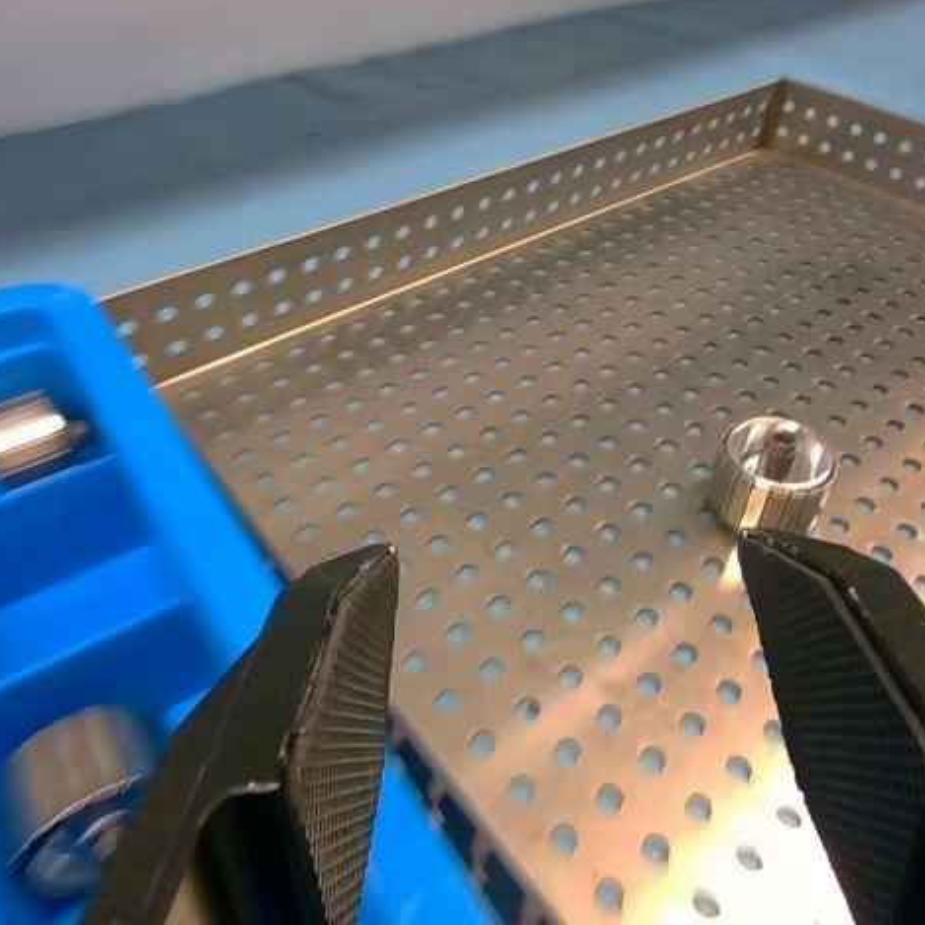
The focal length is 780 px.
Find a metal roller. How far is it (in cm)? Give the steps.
Location: (774, 462)
Endpoints: (715, 471), (833, 475)
Apparent size = √((833 - 715)² + (475 - 471)²) = 118 px
Real size ≈ 3.6 cm
Depth = focal length × real size / apparent size = 780 × 3.6 / 118 = 23.8 cm
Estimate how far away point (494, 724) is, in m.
0.20
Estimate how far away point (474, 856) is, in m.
0.18
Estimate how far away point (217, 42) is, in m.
0.47
